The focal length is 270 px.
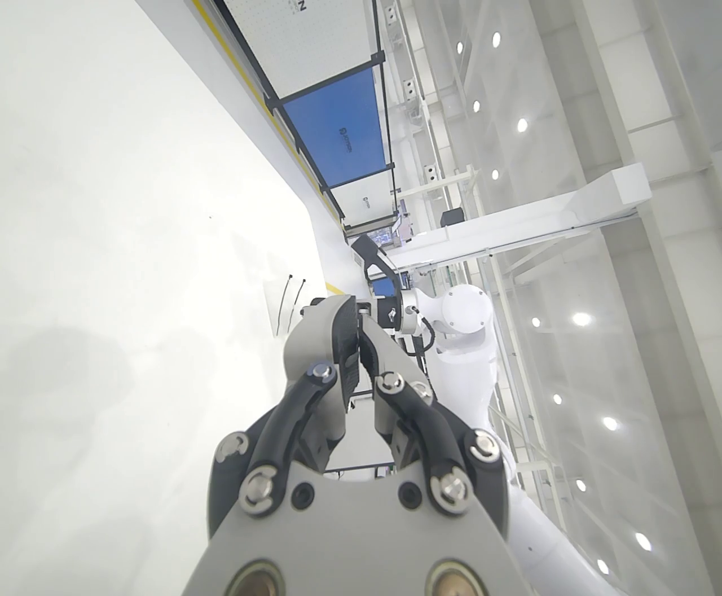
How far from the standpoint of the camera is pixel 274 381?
394 millimetres

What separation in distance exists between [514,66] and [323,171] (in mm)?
2815

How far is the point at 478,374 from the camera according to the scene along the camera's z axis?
1.283 ft

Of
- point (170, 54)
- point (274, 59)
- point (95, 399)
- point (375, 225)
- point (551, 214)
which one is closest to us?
point (95, 399)

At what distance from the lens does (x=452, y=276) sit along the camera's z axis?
511.9 cm

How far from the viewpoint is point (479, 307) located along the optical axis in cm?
35.5

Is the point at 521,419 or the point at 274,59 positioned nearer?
the point at 274,59

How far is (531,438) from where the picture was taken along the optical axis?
15.281ft

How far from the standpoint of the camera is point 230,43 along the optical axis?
1.348m

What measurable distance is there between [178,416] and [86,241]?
155 millimetres

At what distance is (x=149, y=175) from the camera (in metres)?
0.244

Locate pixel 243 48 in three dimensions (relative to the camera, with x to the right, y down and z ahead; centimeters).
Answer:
(-61.7, -148.7, 139.9)

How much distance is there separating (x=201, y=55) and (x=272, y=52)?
550 millimetres

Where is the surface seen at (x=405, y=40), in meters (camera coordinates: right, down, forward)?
(0.861, -4.545, 4.157)

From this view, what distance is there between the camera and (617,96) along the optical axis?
79.67 inches

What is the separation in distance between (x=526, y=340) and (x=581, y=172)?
270.0 cm

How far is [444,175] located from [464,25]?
6.884ft

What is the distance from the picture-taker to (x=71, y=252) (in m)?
0.169

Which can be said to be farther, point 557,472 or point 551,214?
point 557,472

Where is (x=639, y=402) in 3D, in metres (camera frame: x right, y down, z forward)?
(3.052, 0.950, 2.611)

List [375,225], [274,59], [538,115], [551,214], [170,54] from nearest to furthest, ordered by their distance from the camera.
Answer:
1. [170,54]
2. [274,59]
3. [551,214]
4. [538,115]
5. [375,225]

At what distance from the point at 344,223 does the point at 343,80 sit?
2.125 metres
